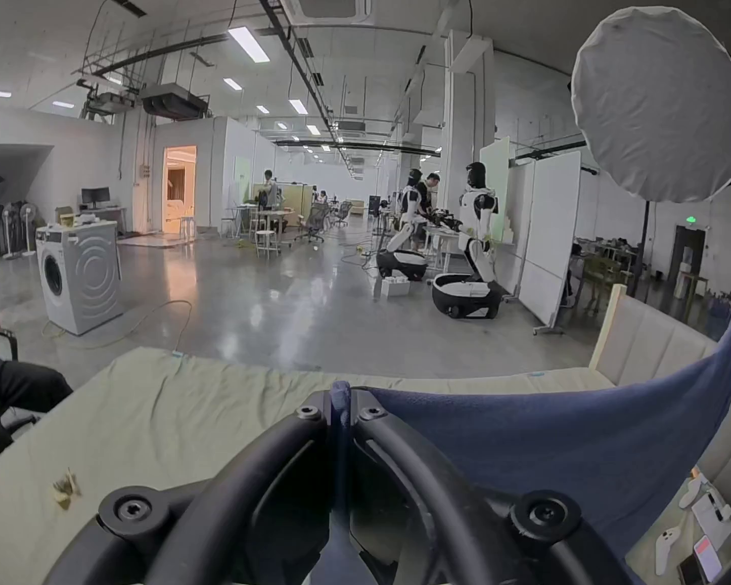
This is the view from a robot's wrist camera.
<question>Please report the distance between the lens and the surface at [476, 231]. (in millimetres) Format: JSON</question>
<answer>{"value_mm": 2599}</answer>
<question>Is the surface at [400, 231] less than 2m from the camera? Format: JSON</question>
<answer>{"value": false}</answer>
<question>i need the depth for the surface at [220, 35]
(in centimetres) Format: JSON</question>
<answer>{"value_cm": 285.9}</answer>
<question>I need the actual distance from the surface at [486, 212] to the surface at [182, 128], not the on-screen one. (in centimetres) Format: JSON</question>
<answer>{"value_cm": 702.9}</answer>
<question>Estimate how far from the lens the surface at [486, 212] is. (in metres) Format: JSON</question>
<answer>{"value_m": 2.530}</answer>
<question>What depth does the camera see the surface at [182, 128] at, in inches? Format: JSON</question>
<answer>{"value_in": 208.1}</answer>
